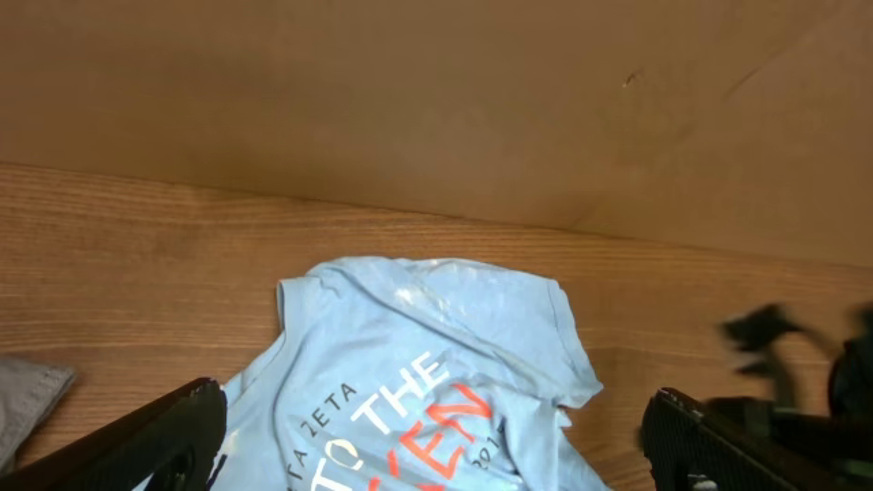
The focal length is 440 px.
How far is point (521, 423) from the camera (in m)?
0.43
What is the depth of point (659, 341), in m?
0.54
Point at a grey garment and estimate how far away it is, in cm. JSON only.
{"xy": [34, 383], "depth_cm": 27.9}
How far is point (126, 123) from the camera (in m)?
0.36
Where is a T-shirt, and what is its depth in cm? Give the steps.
Location: (419, 373)
Edge pixels: (239, 374), (594, 374)
Span in the image = 594 - 239 = 355 px
Physical span ≈ 35.8 cm
Depth = focal length · physical span / span in the image = 440 · 35.8 / 355 = 44.4 cm
